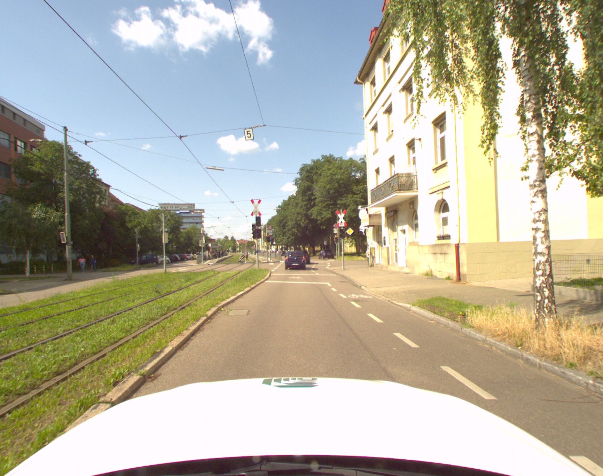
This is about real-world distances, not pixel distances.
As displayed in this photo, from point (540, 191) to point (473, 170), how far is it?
29.7ft

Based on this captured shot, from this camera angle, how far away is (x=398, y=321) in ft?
24.0

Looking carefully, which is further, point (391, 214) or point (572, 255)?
point (391, 214)

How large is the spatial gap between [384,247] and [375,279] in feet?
26.2

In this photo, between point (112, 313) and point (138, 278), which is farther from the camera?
point (138, 278)

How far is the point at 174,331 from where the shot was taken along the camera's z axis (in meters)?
5.74

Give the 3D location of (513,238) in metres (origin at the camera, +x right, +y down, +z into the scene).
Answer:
(8.34, 0.03, 13.81)

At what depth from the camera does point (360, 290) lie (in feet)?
44.3

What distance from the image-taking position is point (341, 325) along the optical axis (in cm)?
686

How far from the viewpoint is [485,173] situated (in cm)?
1372

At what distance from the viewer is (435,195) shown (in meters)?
16.4

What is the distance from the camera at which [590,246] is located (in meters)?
14.0

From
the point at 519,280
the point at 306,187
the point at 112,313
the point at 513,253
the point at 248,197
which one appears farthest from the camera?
the point at 306,187

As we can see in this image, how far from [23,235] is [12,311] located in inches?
722

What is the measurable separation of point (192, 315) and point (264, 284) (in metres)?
7.51

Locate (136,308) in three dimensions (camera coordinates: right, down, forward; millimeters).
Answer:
(-4420, 1854, 8731)

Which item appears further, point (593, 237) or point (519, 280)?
point (593, 237)

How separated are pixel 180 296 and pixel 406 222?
1390cm

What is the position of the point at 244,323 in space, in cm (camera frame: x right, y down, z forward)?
(-120, 175, 691)

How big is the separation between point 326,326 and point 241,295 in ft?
16.0

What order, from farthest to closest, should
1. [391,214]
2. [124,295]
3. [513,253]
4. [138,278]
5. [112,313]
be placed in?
[391,214], [138,278], [513,253], [124,295], [112,313]

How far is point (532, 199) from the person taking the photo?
5472 millimetres

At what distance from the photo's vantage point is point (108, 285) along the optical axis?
15586 millimetres
